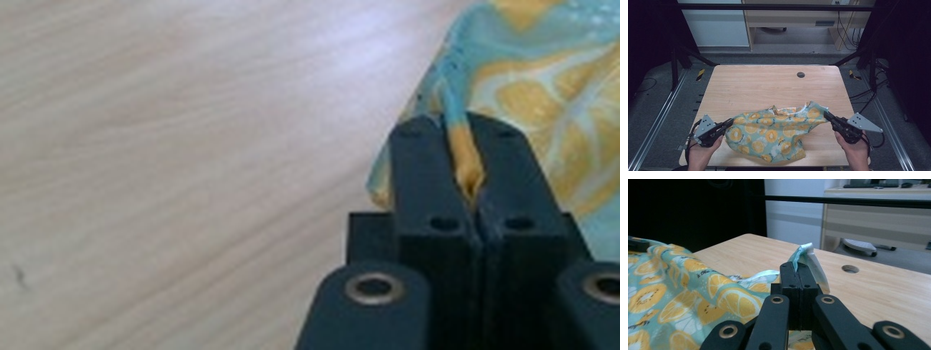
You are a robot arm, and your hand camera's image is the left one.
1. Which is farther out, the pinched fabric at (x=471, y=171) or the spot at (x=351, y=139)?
spot at (x=351, y=139)
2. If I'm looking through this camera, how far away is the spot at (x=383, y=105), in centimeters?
33.5
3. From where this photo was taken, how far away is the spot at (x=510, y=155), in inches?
3.8
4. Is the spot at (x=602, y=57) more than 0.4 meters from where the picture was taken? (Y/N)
N
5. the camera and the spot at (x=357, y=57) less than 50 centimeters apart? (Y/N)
Y
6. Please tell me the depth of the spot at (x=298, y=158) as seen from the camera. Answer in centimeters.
31.6
